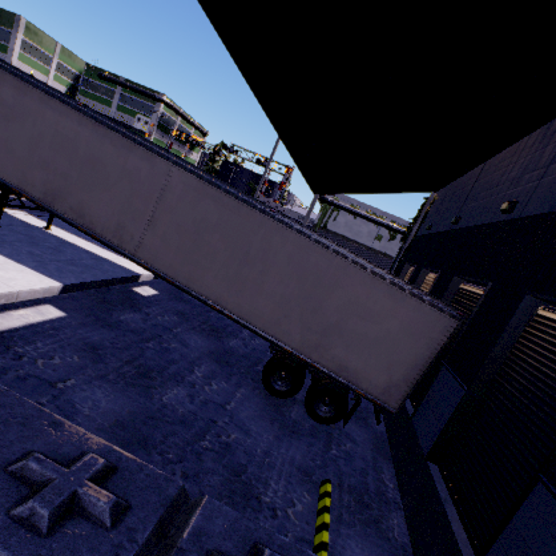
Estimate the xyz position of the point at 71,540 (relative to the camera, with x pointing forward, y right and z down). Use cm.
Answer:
(154, -84, 106)

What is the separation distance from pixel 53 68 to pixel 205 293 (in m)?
79.0

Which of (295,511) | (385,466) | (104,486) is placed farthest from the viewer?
(385,466)

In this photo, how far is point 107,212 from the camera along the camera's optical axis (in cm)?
1092

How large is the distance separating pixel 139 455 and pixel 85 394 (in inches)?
62.0

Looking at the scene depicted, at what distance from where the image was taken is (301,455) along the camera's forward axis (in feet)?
27.8

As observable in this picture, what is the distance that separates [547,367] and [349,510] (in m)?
4.04

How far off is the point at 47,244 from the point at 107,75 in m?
77.2

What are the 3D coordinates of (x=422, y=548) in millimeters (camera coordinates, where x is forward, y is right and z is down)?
(6399, 2267, 4265)

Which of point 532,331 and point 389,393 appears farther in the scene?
point 389,393

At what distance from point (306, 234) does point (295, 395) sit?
4.42 metres

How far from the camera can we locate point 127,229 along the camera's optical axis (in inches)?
428

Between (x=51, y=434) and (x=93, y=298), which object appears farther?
(x=93, y=298)

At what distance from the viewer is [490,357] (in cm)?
766

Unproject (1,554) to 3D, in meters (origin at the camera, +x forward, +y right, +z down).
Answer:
(1.36, -1.01, 1.01)

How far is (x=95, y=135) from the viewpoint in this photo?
10832mm

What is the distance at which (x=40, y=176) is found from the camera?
36.5 feet

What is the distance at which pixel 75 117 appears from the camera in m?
10.9

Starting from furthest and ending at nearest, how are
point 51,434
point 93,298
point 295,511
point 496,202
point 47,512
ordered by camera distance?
1. point 496,202
2. point 93,298
3. point 295,511
4. point 51,434
5. point 47,512

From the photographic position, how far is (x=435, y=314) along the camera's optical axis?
389 inches

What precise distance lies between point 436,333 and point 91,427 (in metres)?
7.56

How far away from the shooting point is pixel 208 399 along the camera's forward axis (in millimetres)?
8770

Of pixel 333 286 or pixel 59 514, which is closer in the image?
pixel 59 514
